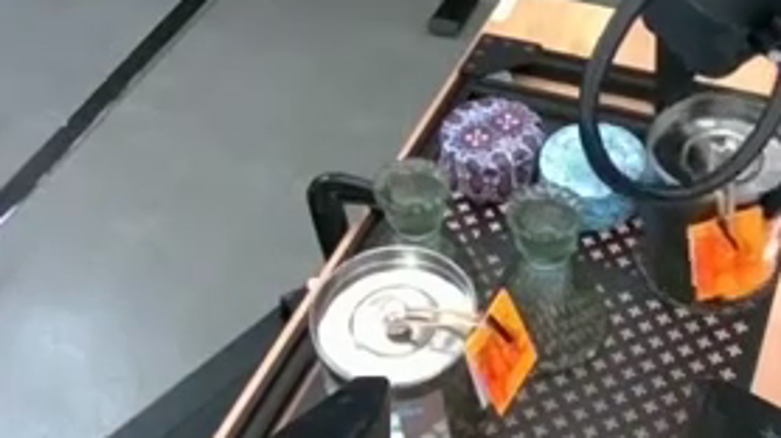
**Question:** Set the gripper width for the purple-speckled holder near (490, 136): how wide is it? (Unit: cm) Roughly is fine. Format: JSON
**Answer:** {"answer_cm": 6}

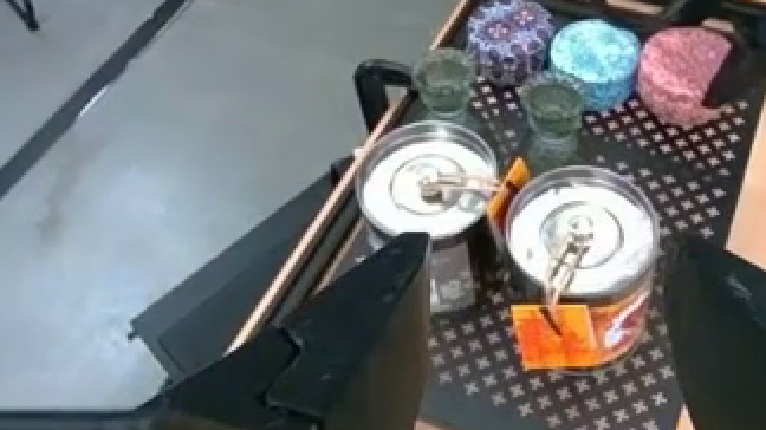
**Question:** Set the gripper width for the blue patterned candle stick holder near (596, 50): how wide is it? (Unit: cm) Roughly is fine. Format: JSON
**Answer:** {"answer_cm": 6}

